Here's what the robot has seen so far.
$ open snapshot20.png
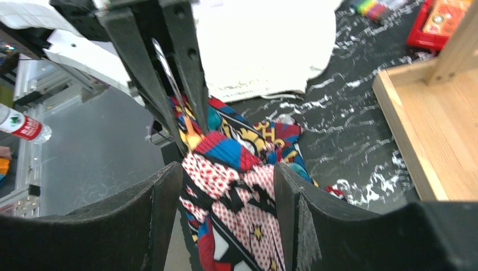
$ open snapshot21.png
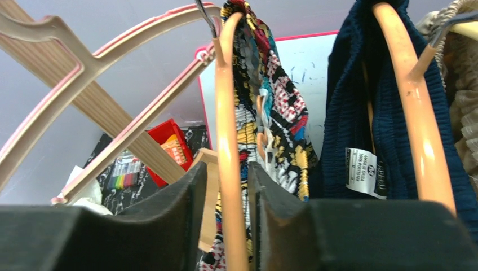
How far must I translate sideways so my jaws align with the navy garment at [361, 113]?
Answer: right: 4.9 in
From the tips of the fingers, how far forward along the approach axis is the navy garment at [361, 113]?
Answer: 3.2 in
